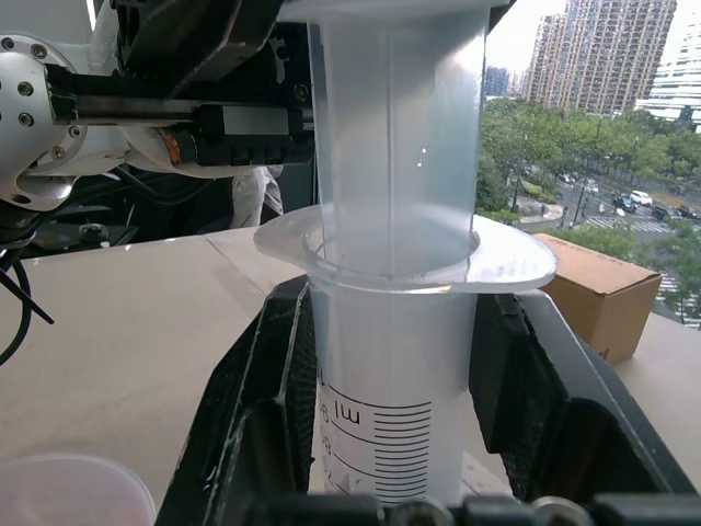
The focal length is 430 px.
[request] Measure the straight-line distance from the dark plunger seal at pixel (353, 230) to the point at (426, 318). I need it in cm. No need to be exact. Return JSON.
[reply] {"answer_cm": null}
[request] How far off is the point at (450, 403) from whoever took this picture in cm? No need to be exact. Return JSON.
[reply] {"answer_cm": 8}
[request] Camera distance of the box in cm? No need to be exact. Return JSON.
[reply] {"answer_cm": 33}
